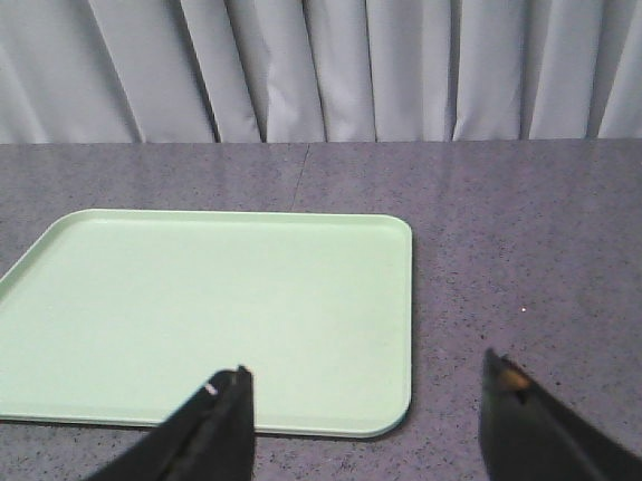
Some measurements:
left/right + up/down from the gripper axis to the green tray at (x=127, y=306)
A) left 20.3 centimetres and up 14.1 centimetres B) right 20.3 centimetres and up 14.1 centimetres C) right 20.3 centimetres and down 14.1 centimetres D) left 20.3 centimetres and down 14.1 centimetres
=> D
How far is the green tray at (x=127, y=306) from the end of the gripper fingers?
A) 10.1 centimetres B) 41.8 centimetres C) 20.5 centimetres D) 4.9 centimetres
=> B
